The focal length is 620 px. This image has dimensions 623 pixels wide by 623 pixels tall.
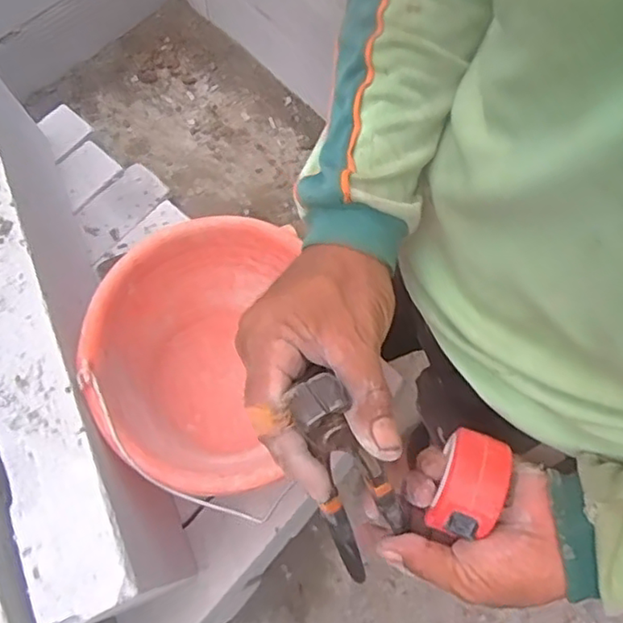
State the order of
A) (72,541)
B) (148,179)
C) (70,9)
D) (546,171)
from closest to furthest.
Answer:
1. (546,171)
2. (72,541)
3. (148,179)
4. (70,9)

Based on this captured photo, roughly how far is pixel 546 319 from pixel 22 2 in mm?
1415

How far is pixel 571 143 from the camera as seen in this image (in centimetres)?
24.8

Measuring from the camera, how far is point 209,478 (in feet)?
1.685

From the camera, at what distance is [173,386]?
0.665m

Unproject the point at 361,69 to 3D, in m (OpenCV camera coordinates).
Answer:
(0.030, -0.144, 0.356)

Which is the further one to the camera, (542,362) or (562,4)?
(542,362)

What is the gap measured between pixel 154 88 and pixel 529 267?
144.0cm

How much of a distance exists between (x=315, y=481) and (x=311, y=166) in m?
0.189

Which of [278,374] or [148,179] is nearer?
[278,374]

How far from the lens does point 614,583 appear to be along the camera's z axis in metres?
0.353

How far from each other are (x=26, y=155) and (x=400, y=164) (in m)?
0.623

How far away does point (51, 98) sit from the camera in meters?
1.528

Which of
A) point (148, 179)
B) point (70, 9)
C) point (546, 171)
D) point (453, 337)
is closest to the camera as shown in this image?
point (546, 171)

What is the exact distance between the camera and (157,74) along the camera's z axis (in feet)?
5.104

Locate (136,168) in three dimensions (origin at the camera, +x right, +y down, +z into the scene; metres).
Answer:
(-0.231, -0.189, 0.799)

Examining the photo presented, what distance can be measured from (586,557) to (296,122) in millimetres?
1280

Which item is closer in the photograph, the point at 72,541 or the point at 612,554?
the point at 612,554

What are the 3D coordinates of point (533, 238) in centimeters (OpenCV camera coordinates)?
(10.8, -3.6, 30.0)

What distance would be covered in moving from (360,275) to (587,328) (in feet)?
0.382

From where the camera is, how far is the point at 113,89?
1.549 meters

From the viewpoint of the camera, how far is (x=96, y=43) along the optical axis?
5.032 ft

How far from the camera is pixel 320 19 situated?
47.26 inches
